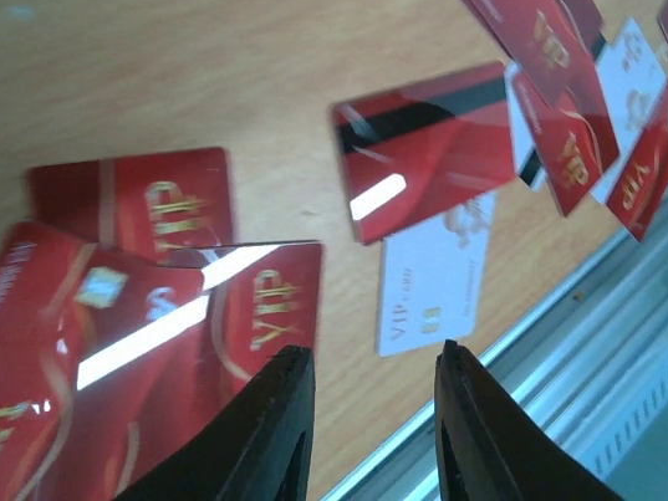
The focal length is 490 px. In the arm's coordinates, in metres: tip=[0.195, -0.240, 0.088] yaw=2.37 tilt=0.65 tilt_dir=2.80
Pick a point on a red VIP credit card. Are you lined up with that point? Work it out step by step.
Red VIP credit card: at (149, 205)
Going straight down, the gripper lands at: (239, 260)
Error right in the picture ≈ -0.026 m
Error up in the picture ≈ 0.021 m
Picture right, in the arm's axes = (cos(yaw), sin(yaw)) = (cos(2.37), sin(2.37)) = (-0.717, 0.697)
Picture up, in the arm's axes = (-sin(yaw), cos(yaw)) = (-0.697, -0.717)
Move = error right × picture right + error up × picture up = -0.026 × (-0.717, 0.697) + 0.021 × (-0.697, -0.717) = (0.004, -0.033) m
Target = tip + move = (0.195, -0.240) + (0.004, -0.033) = (0.199, -0.273) m
Length of the move = √(0.004² + (-0.033)²) = 0.033 m
Lined up (within 0.02 m)? 0.033 ≥ 0.02, so no
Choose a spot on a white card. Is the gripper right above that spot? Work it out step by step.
White card: at (434, 259)
Going straight down, the gripper lands at: (239, 260)
Error right in the picture ≈ 0.084 m
Error up in the picture ≈ -0.015 m
Picture right, in the arm's axes = (cos(yaw), sin(yaw)) = (cos(2.37), sin(2.37)) = (-0.717, 0.697)
Picture up, in the arm's axes = (-sin(yaw), cos(yaw)) = (-0.697, -0.717)
Move = error right × picture right + error up × picture up = 0.084 × (-0.717, 0.697) + (-0.015) × (-0.697, -0.717) = (-0.050, 0.069) m
Target = tip + move = (0.195, -0.240) + (-0.050, 0.069) = (0.145, -0.171) m
Length of the move = √((-0.050)² + 0.069²) = 0.085 m
Lined up (within 0.02 m)? 0.085 ≥ 0.02, so no
